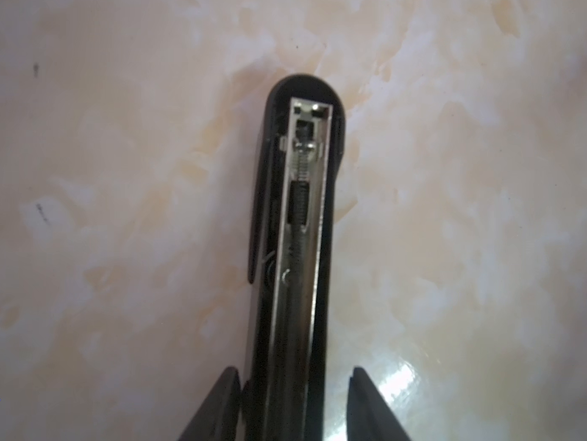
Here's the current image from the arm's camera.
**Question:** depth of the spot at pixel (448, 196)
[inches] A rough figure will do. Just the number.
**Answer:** 5

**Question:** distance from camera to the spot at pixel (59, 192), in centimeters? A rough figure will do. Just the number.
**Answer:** 10

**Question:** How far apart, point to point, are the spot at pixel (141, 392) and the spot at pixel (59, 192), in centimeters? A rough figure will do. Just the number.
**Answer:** 7

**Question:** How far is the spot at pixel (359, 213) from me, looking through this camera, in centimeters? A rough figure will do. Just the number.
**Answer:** 12

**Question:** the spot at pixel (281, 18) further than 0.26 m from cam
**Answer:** No.

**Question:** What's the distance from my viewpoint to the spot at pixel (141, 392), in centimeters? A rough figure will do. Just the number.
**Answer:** 10

